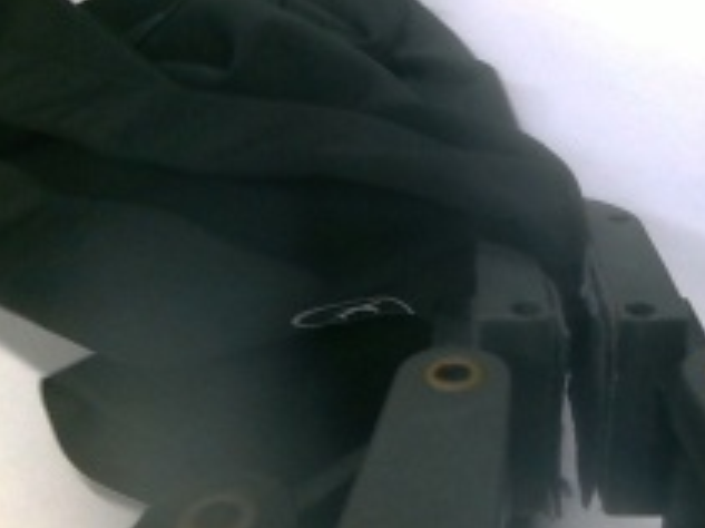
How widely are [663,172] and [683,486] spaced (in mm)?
139

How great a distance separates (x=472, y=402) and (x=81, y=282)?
15.3 centimetres

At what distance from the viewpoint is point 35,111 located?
0.205 m

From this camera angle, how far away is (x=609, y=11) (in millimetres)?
240

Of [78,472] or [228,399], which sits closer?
[228,399]

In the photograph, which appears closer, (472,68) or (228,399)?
(228,399)

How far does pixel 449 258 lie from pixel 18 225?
0.125m

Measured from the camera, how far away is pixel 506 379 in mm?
69

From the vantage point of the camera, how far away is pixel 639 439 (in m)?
0.076

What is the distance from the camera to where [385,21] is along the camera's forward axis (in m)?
0.244

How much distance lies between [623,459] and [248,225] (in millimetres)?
119

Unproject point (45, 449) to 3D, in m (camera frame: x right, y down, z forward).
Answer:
(-0.076, 0.046, 0.205)

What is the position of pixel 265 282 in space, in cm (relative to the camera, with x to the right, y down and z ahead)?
(-1.9, 0.4, 17.6)

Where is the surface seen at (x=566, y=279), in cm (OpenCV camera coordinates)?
(2.8, 0.2, 9.4)

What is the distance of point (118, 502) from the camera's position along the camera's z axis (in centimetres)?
18.6

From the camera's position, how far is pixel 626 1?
241 mm

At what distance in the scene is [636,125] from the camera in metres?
0.203

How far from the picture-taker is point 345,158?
0.162 m

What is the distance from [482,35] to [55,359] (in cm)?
17.1

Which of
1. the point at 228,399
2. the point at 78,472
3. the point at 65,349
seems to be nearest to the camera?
the point at 228,399

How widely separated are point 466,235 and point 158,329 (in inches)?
3.25

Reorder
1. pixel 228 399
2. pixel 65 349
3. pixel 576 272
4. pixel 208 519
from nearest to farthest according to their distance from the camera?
pixel 208 519, pixel 576 272, pixel 228 399, pixel 65 349

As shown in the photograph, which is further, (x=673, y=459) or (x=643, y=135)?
(x=643, y=135)
